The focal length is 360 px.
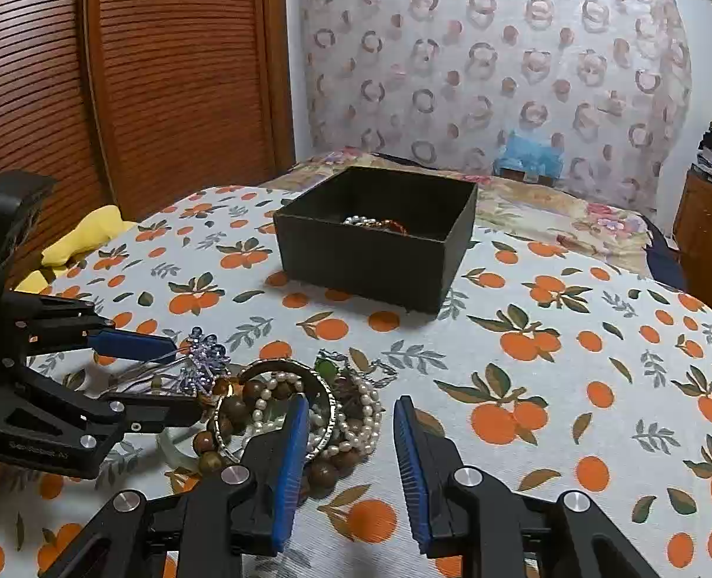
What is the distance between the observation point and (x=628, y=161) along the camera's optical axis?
4.881ft

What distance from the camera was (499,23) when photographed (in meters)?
1.463

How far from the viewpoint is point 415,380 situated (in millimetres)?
200

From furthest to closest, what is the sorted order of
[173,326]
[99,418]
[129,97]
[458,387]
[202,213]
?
[129,97] → [202,213] → [173,326] → [458,387] → [99,418]

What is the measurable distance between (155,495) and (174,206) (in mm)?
416

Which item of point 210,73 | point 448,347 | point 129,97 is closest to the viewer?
point 448,347

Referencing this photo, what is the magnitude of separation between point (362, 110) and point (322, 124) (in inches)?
11.91

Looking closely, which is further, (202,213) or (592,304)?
(202,213)

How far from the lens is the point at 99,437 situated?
111mm

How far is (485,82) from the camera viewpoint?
1.694 metres

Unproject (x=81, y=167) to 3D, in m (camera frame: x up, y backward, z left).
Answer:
(0.334, -0.708, 0.709)

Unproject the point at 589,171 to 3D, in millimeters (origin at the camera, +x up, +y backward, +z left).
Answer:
(682, -1643, -1296)

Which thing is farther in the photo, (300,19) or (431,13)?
(300,19)

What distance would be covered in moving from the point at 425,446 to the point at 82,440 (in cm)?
12.6

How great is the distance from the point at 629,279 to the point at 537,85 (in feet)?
6.114

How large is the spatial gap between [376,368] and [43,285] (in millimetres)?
628

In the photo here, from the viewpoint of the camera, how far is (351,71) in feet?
6.399

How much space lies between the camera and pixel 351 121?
84.21 inches

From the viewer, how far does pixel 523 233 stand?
3.248 feet

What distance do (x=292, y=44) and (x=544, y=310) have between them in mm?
2387

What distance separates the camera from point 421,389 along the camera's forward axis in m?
0.195

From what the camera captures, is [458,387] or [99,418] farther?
[458,387]

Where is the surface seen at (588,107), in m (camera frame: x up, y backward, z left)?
(1.012, -1.490, -1.253)
